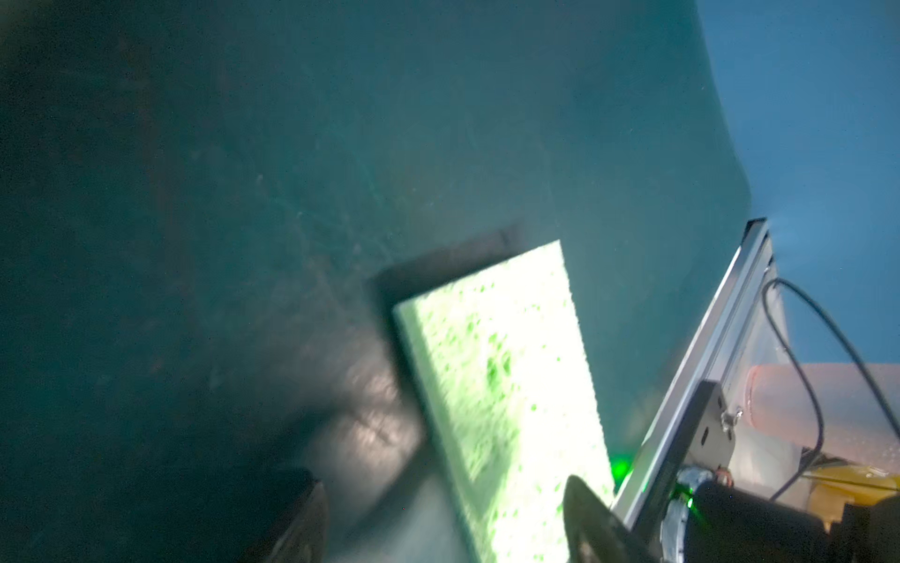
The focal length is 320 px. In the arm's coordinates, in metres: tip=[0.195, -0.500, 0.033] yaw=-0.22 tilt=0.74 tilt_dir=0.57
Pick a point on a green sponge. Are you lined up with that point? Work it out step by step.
Green sponge: pixel (492, 335)
Where the gripper would land if lowered vertically: (410, 463)
Gap right in the image ≈ 0.020 m
Gap up in the image ≈ 0.041 m
Image right, in the arm's axes = (cos(yaw), sin(yaw)) = (cos(-0.22), sin(-0.22)) = (0.976, -0.218)
Image up, in the arm's axes = (-sin(yaw), cos(yaw)) = (0.218, 0.976)
Move = gap right × image right + gap up × image up = 0.020 × (0.976, -0.218) + 0.041 × (0.218, 0.976) = (0.028, 0.036) m
Target = tip + move = (0.195, -0.500) + (0.028, 0.036) = (0.223, -0.464) m
Length of the move = √(0.028² + 0.036²) = 0.046 m
Lined up (within 0.02 m)? 0.046 ≥ 0.02, so no
